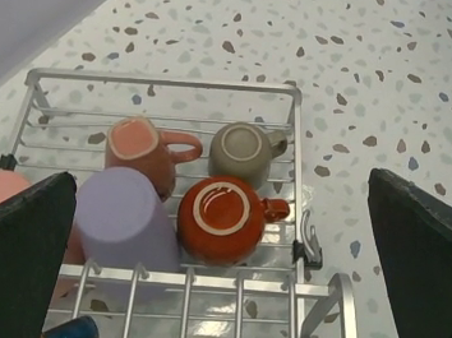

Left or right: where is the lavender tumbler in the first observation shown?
left
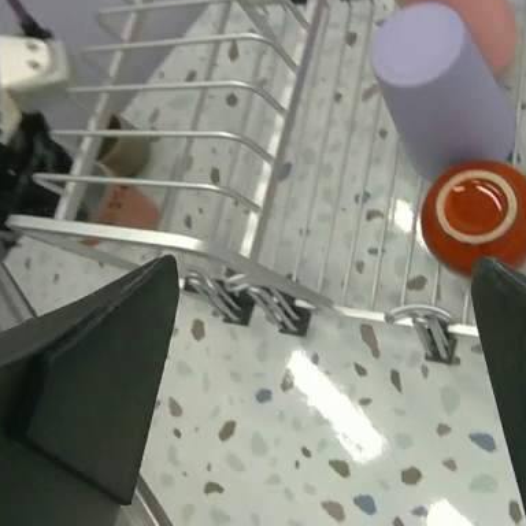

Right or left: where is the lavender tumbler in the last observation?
right
